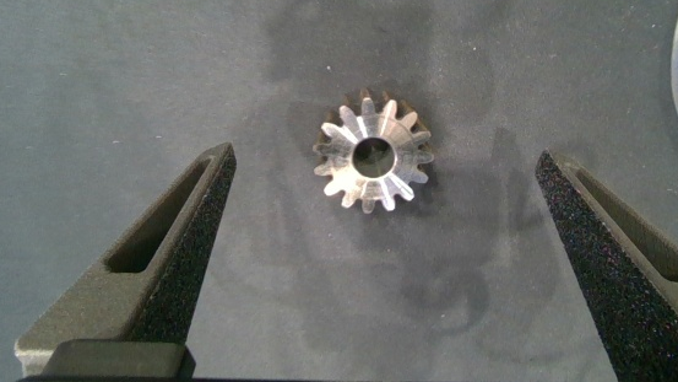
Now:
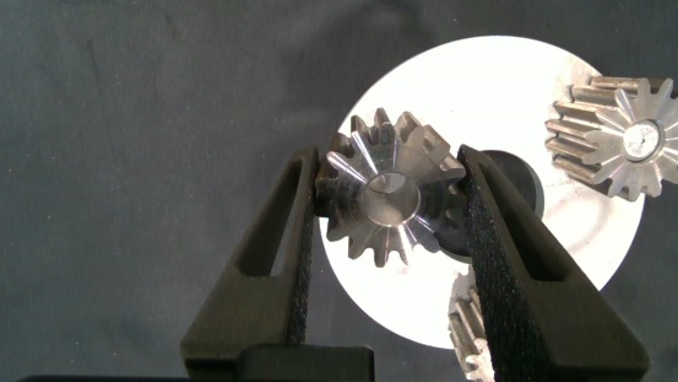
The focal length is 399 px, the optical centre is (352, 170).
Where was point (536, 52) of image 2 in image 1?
out of view
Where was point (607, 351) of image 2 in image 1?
on the gripper
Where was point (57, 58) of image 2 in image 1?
out of view
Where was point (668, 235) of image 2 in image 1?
out of view
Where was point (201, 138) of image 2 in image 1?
out of view
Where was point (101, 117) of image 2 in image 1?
out of view
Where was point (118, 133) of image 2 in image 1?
out of view
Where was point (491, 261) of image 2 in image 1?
on the gripper
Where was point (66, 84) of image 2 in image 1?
out of view
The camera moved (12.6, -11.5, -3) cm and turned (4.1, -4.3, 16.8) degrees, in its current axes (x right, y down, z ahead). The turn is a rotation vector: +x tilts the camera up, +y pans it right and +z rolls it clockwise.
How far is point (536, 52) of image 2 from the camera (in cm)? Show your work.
Same point in image 1: out of view, so can't triangulate
Estimated depth ~ 15.3 cm
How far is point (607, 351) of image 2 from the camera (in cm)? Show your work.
Same point in image 1: it moves with the camera, so can't triangulate
Estimated depth ~ 6.4 cm
